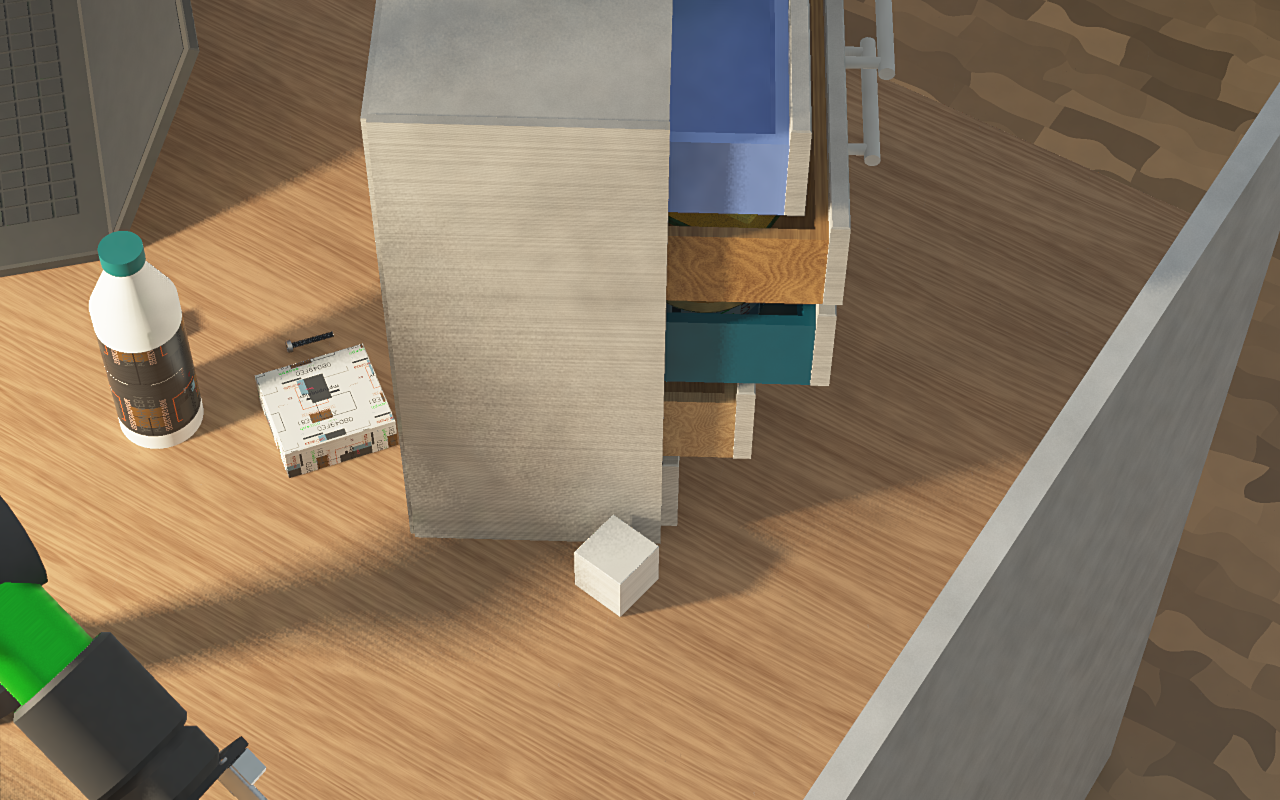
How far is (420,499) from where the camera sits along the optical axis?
1692mm

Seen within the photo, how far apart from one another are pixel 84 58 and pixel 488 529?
1.889 feet

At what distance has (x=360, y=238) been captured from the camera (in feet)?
6.22

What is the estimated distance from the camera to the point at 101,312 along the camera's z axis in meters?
1.67

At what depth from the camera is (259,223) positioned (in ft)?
6.25

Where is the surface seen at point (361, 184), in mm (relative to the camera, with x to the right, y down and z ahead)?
(-219, -169, 1931)

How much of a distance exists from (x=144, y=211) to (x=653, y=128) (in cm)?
65.1

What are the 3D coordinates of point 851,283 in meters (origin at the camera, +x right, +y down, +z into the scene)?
(0.161, -0.089, 1.872)

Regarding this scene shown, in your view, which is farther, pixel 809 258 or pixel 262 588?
pixel 262 588

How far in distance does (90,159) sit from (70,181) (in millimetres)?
27

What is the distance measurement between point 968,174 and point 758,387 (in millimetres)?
274

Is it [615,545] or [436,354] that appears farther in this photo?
[615,545]

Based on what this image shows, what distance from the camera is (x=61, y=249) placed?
1872 mm

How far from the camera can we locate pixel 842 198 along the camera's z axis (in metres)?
1.49

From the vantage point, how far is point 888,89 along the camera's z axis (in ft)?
6.55

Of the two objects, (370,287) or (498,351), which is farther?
(370,287)

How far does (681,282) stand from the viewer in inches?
59.76
